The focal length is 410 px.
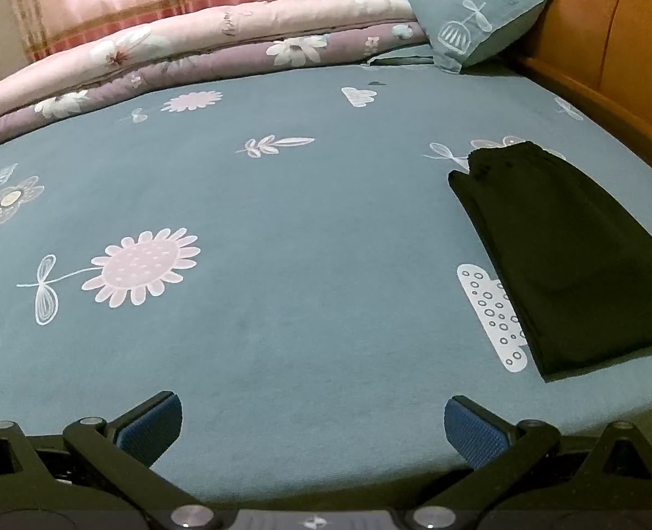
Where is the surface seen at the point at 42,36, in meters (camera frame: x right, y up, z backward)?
(-1.839, 1.572, -1.928)

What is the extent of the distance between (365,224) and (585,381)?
0.977ft

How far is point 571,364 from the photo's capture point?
0.307 metres

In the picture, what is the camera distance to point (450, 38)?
3.113 feet

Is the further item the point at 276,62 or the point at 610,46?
the point at 276,62

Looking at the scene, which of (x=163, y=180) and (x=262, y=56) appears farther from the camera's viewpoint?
(x=262, y=56)

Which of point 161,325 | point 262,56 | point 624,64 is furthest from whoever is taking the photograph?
point 262,56

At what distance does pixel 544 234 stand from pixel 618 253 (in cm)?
8.9

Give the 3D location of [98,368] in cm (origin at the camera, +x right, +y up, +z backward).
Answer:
(-22.0, -9.5, -34.6)

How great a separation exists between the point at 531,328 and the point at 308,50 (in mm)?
992

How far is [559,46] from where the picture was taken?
82.1cm

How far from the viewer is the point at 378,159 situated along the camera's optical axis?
0.606 m

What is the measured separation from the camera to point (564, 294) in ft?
1.140

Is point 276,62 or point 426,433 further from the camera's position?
point 276,62

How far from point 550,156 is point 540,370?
331 millimetres

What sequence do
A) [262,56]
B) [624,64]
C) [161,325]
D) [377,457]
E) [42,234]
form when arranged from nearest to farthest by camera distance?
[377,457] → [161,325] → [42,234] → [624,64] → [262,56]

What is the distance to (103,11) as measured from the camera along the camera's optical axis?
196.0cm

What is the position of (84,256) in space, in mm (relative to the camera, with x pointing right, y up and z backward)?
(-320, 18, -480)

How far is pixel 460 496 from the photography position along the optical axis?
0.205ft

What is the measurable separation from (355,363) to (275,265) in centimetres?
15.1

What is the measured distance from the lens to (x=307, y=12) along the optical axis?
1.014 meters

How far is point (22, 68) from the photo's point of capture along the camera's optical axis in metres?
2.017

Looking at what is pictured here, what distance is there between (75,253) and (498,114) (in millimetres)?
794
